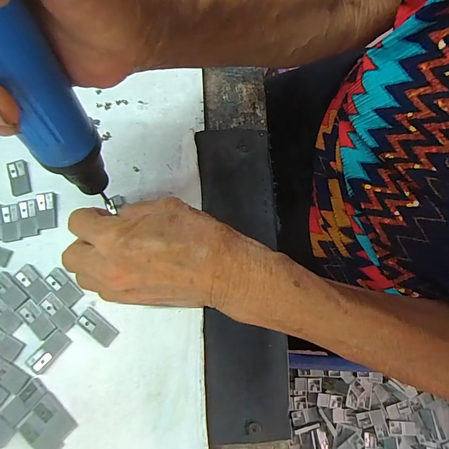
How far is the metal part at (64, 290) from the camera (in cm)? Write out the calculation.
Edge pixels: (50, 272), (77, 302)
Real span ≈ 2.8 cm
Span in pixels = sqrt((77 - 50)^2 + (302 - 272)^2) = 40 px
Focal length ≈ 320 px
Depth = focal length * real span / span in pixels = 320 * 2.8 / 40 = 22.4 cm
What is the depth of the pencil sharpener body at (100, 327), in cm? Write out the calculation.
Edge pixels: (81, 313), (113, 340)
Real span ≈ 2.8 cm
Span in pixels = sqrt((113 - 81)^2 + (340 - 313)^2) = 42 px
Depth = focal length * real span / span in pixels = 320 * 2.8 / 42 = 21.3 cm
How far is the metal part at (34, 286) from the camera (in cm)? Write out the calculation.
Edge pixels: (20, 268), (45, 296)
Real span ≈ 2.6 cm
Span in pixels = sqrt((45 - 20)^2 + (296 - 268)^2) = 38 px
Depth = focal length * real span / span in pixels = 320 * 2.6 / 38 = 21.9 cm
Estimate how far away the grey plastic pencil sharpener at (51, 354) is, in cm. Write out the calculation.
Edge pixels: (65, 334), (31, 370)
Real span ≈ 3.3 cm
Span in pixels = sqrt((65 - 31)^2 + (370 - 334)^2) = 50 px
Depth = focal length * real span / span in pixels = 320 * 3.3 / 50 = 21.1 cm
